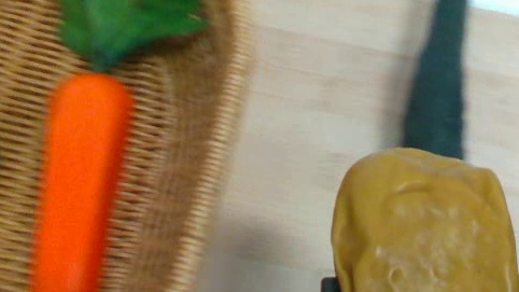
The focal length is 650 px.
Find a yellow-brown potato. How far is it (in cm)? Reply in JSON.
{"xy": [423, 246], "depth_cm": 16.4}
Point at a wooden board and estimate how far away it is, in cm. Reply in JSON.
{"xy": [337, 42], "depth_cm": 39.2}
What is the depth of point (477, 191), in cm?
17.3
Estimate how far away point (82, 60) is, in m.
0.372
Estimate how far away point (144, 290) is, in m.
0.317
